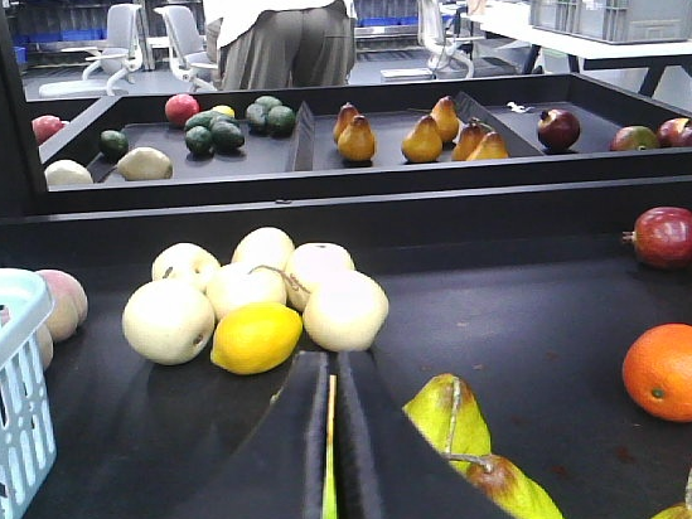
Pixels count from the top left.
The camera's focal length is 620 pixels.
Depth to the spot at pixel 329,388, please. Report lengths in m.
0.101 metres.
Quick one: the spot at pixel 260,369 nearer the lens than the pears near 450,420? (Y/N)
N.
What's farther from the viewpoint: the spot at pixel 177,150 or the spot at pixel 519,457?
The spot at pixel 177,150.
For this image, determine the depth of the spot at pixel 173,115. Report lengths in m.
1.483 metres.
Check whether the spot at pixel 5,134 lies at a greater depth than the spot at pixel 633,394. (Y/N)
Y.
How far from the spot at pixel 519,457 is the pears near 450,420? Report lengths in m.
0.103 metres.
